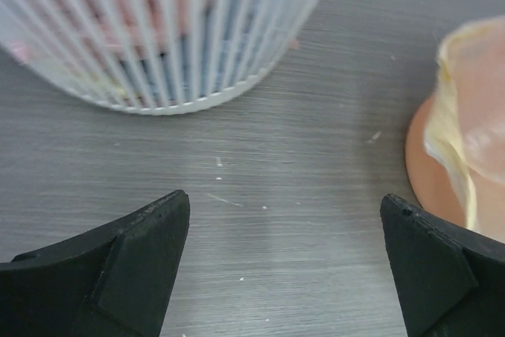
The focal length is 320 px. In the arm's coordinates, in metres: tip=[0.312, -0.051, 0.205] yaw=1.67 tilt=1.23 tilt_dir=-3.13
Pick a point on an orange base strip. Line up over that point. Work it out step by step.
Orange base strip: pixel (425, 180)
Spot straight below the gripper: (240, 239)
Error right in the picture ≈ 0.194 m
Error up in the picture ≈ 0.065 m
Picture right, in the arm's axes = (cos(yaw), sin(yaw)) = (cos(1.67), sin(1.67)) = (-0.099, 0.995)
Picture up, in the arm's axes = (-sin(yaw), cos(yaw)) = (-0.995, -0.099)
Move = error right × picture right + error up × picture up = 0.194 × (-0.099, 0.995) + 0.065 × (-0.995, -0.099) = (-0.084, 0.187) m
New position = tip + move = (0.312, -0.051) + (-0.084, 0.187) = (0.228, 0.136) m
Length of the move = √((-0.084)² + 0.187²) = 0.205 m
Already lined up (within 0.02 m)? 0.205 ≥ 0.02, so no
